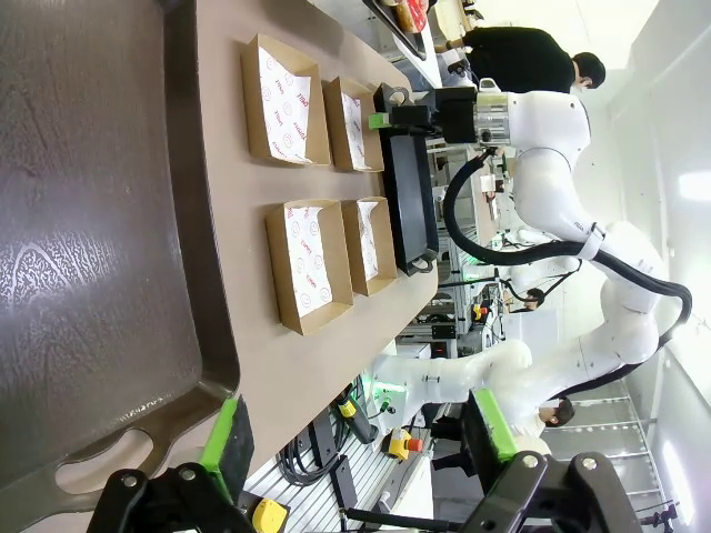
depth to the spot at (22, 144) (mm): 185
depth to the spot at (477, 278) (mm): 2877
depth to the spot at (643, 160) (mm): 3230
